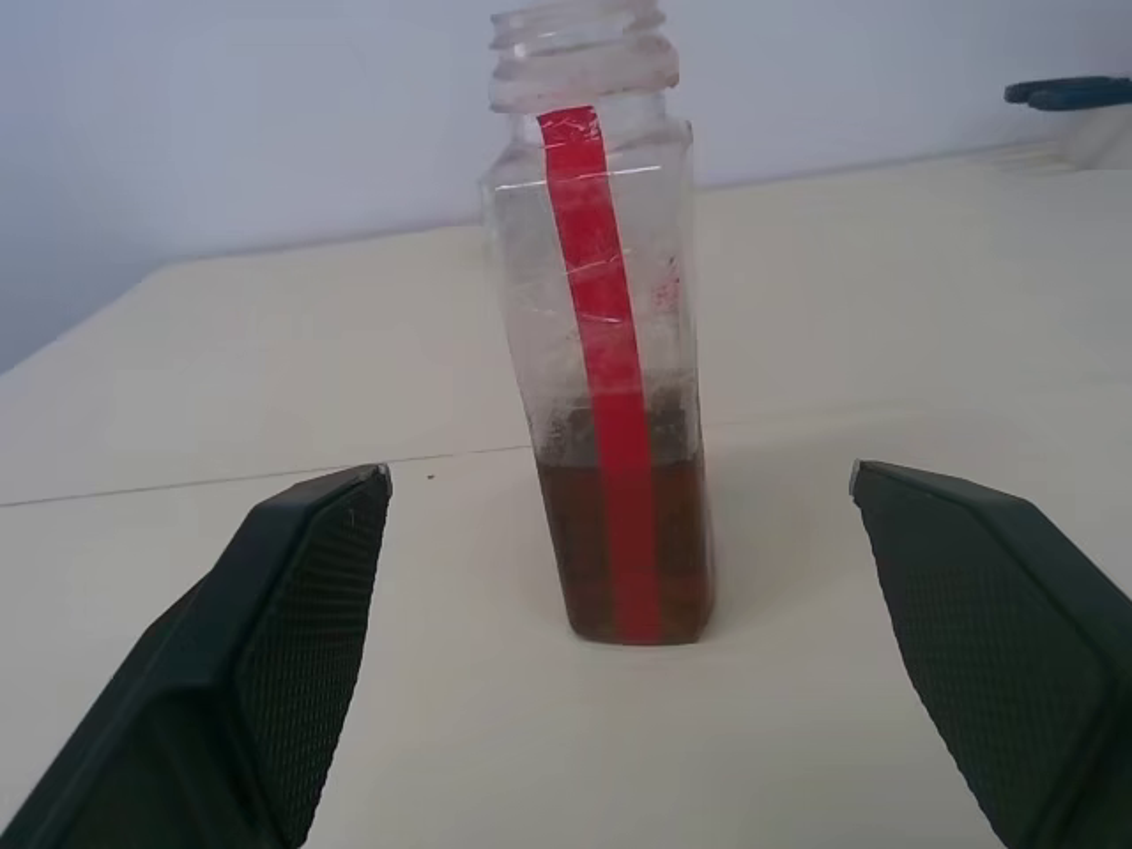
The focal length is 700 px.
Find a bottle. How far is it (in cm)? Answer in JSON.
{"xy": [588, 190], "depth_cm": 13.8}
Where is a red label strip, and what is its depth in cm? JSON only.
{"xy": [572, 131], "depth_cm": 14.0}
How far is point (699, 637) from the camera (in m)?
0.198
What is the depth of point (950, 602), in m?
0.077
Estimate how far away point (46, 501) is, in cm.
30.1
